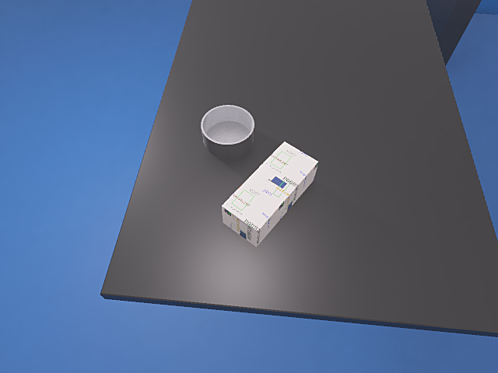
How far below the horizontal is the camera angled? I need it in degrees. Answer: 56°.
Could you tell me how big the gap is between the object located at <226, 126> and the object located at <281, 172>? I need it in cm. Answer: 7.2 cm.
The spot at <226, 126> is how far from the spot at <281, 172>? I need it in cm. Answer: 21.4 cm.
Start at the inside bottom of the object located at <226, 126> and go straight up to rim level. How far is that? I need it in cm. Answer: 4.5 cm.
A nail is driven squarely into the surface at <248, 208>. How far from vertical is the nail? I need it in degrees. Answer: 0°.
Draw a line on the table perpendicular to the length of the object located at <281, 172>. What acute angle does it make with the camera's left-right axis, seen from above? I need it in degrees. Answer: 37°.
